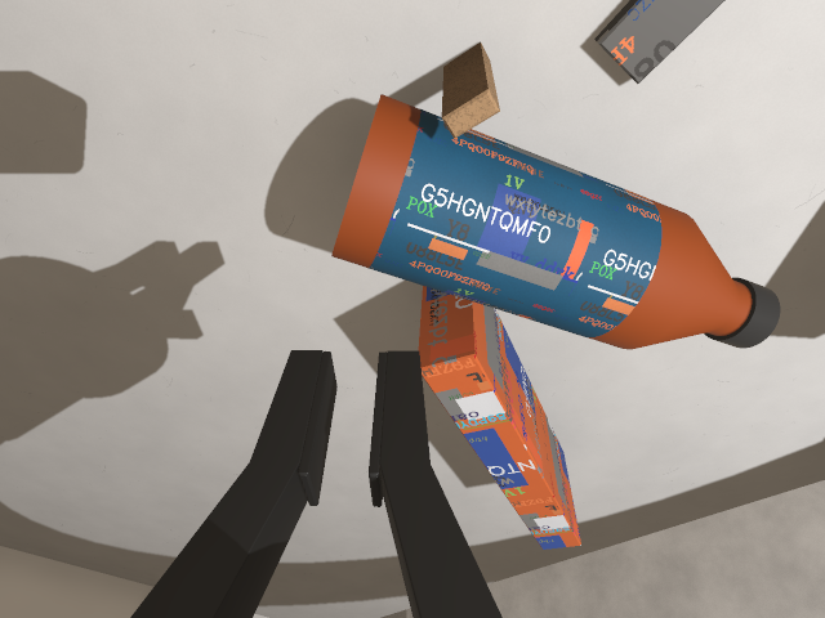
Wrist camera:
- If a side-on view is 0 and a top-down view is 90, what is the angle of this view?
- approximately 47°
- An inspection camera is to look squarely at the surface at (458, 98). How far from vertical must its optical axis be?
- approximately 90°
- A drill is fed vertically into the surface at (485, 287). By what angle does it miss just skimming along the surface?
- approximately 74°
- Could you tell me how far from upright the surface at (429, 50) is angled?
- approximately 90°
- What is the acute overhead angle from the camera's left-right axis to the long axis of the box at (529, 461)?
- approximately 65°
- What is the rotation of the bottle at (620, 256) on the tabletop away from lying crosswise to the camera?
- approximately 20°
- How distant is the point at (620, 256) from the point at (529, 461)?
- approximately 124 millimetres
